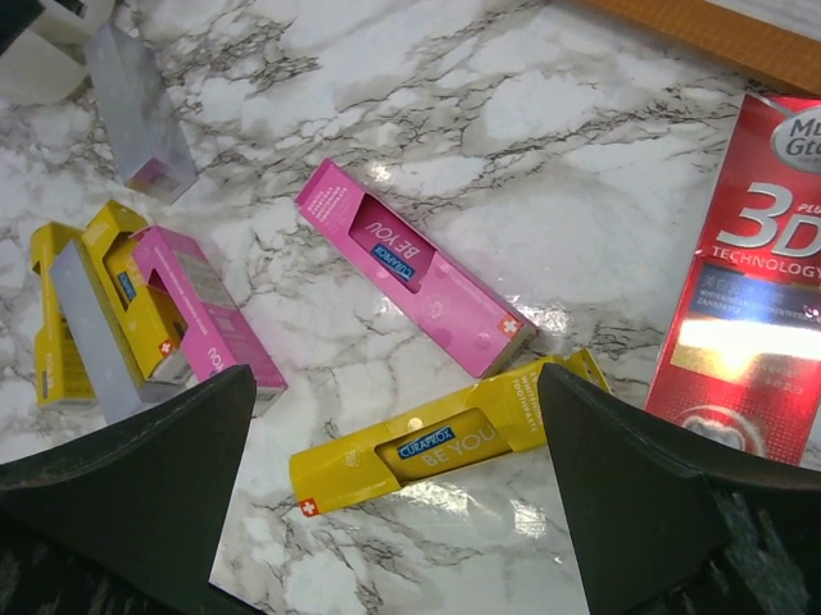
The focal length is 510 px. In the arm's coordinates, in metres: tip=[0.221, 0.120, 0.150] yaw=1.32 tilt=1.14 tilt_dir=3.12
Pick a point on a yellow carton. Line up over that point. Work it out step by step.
Yellow carton: at (491, 419)
Spot straight below the gripper: (495, 392)
Error right in the image ≈ -0.003 m
Error up in the image ≈ -0.012 m
Image right, in the arm's axes = (cos(yaw), sin(yaw)) = (cos(1.32), sin(1.32)) = (0.248, 0.969)
Image up, in the arm's axes = (-sin(yaw), cos(yaw)) = (-0.969, 0.248)
Move = error right * image right + error up * image up = -0.003 * (0.248, 0.969) + (-0.012) * (-0.969, 0.248) = (0.011, -0.006) m
Target = tip + move = (0.221, 0.120) + (0.011, -0.006) = (0.232, 0.114) m
Length of the move = sqrt(0.011^2 + (-0.006)^2) = 0.013 m
Lined up already (within 0.02 m)? 0.013 < 0.02, so yes
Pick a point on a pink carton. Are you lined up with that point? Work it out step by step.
Pink carton: at (475, 326)
Spot straight below the gripper: (495, 392)
Error right in the image ≈ -0.011 m
Error up in the image ≈ 0.033 m
Image right, in the arm's axes = (cos(yaw), sin(yaw)) = (cos(1.32), sin(1.32)) = (0.248, 0.969)
Image up, in the arm's axes = (-sin(yaw), cos(yaw)) = (-0.969, 0.248)
Move = error right * image right + error up * image up = -0.011 * (0.248, 0.969) + 0.033 * (-0.969, 0.248) = (-0.035, -0.002) m
Target = tip + move = (0.221, 0.120) + (-0.035, -0.002) = (0.186, 0.118) m
Length of the move = sqrt((-0.035)^2 + (-0.002)^2) = 0.035 m
Lined up (within 0.02 m)? 0.035 >= 0.02, so no
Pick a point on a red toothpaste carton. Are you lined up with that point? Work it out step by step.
Red toothpaste carton: at (736, 381)
Spot straight below the gripper: (495, 392)
Error right in the image ≈ 0.097 m
Error up in the image ≈ 0.000 m
Image right, in the arm's axes = (cos(yaw), sin(yaw)) = (cos(1.32), sin(1.32)) = (0.248, 0.969)
Image up, in the arm's axes = (-sin(yaw), cos(yaw)) = (-0.969, 0.248)
Move = error right * image right + error up * image up = 0.097 * (0.248, 0.969) + 0.000 * (-0.969, 0.248) = (0.024, 0.094) m
Target = tip + move = (0.221, 0.120) + (0.024, 0.094) = (0.245, 0.214) m
Length of the move = sqrt(0.024^2 + 0.094^2) = 0.097 m
Lined up (within 0.02 m)? 0.097 >= 0.02, so no
